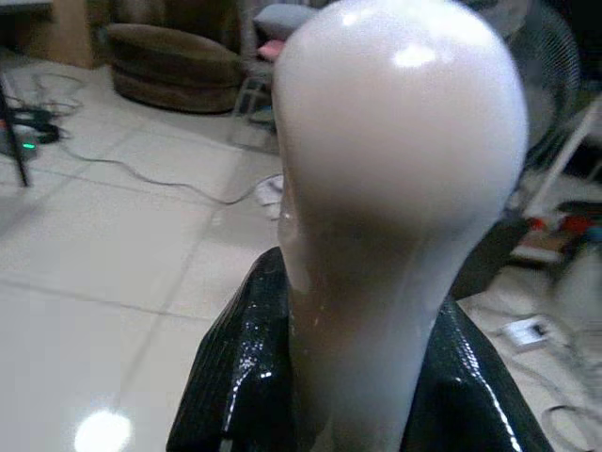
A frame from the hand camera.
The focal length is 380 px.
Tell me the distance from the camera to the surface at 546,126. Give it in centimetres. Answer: 86.1
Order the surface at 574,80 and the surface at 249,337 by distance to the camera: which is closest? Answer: surface at 249,337
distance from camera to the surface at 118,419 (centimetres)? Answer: 71.4
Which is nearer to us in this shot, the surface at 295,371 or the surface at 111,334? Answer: surface at 295,371
